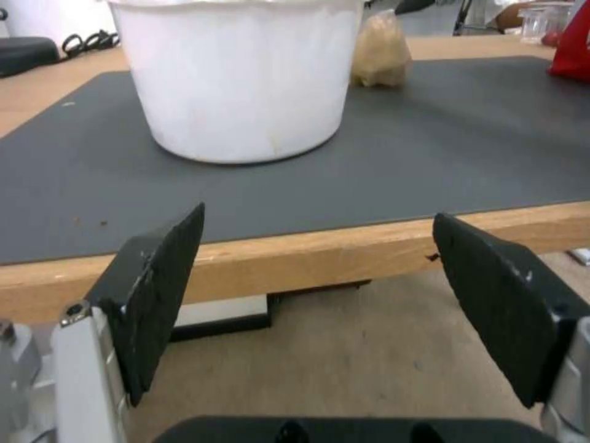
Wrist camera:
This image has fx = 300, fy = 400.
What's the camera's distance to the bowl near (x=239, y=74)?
The bowl near (x=239, y=74) sits about 21.6 centimeters away.
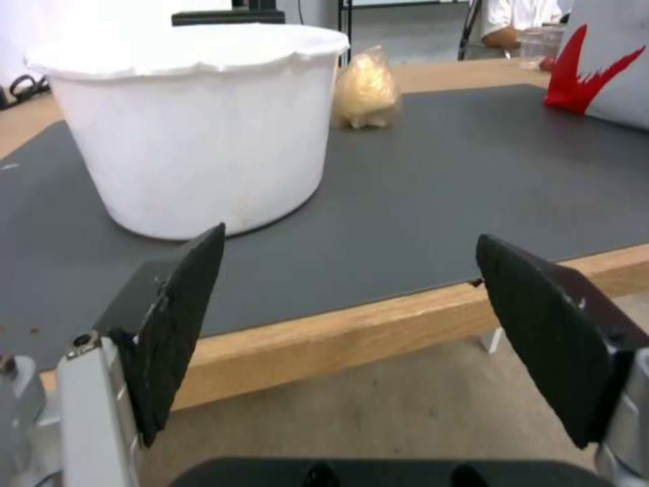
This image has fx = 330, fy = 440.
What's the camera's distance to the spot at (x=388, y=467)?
The spot at (x=388, y=467) sits about 5.4 centimeters away.
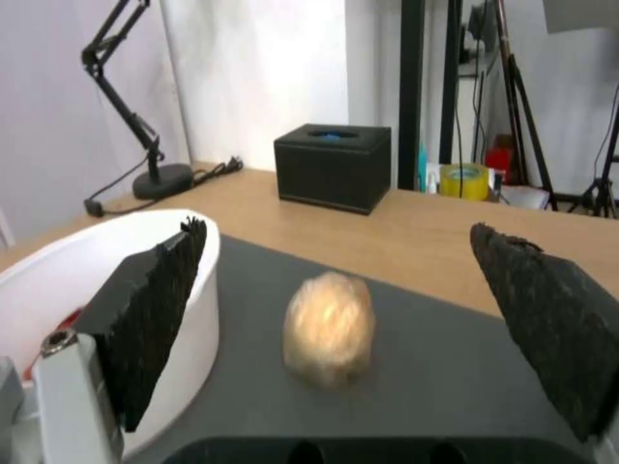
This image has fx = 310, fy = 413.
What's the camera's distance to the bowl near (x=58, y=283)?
The bowl near (x=58, y=283) sits about 35.1 centimeters away.
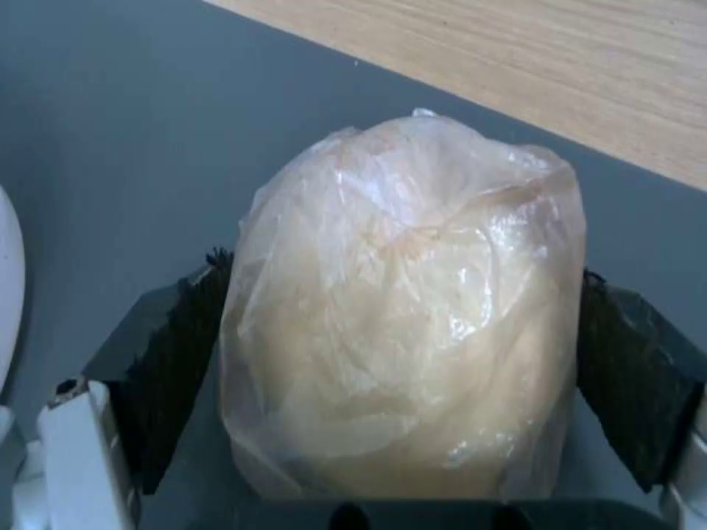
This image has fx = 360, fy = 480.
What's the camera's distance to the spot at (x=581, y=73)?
The spot at (x=581, y=73) sits about 17.9 centimeters away.
